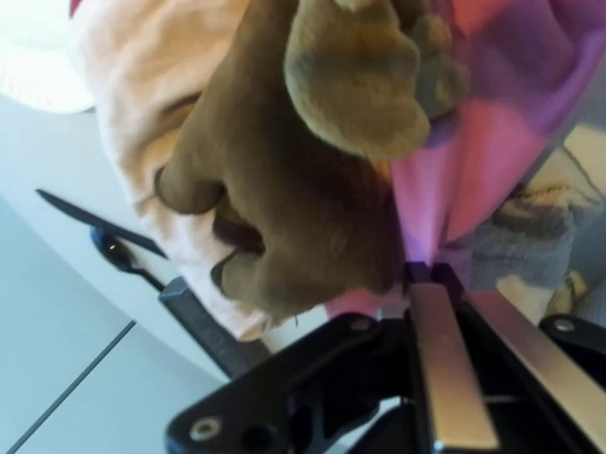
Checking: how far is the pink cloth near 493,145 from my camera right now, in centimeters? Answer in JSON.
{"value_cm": 15.3}
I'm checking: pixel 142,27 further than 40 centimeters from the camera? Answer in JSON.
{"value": false}
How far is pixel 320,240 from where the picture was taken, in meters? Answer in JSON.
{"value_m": 0.149}
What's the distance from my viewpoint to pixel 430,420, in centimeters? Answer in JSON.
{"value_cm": 7.5}
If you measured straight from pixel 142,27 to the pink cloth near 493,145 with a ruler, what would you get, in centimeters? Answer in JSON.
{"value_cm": 14.8}
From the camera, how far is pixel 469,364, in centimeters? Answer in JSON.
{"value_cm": 9.3}
